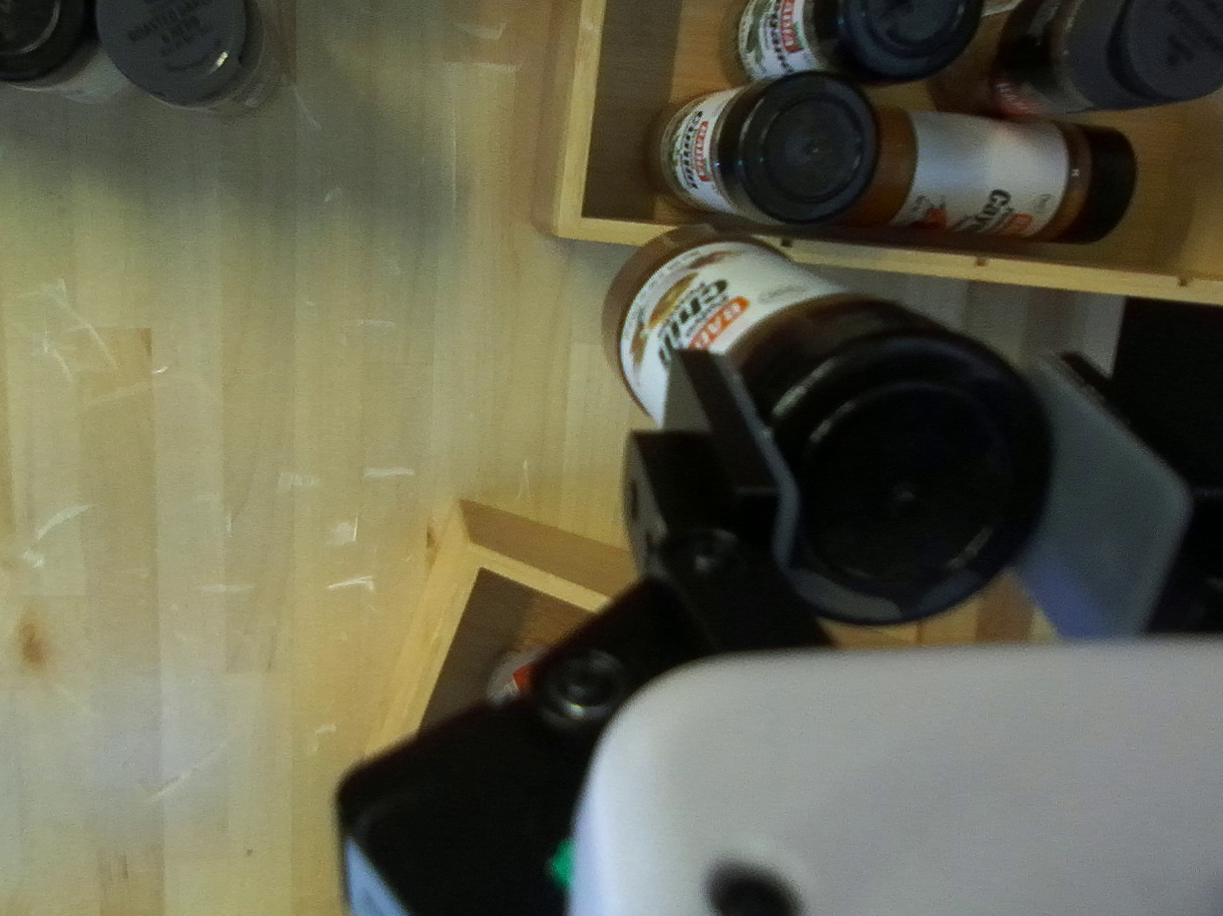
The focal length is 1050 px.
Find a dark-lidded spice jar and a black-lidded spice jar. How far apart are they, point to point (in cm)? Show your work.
Dark-lidded spice jar: pixel (1131, 37), depth ≈ 30.4 cm
Black-lidded spice jar: pixel (785, 153), depth ≈ 30.7 cm
Offset across the image ≈ 10.5 cm
Depth offset = 30.7 − 30.4 = 0.3 cm
Total distance = √(offset across the image² + depth offset²) = √(10.5² + 0.3²) = 10.5 cm
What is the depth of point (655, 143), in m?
0.396
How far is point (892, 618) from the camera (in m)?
0.149
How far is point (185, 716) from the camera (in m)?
0.454
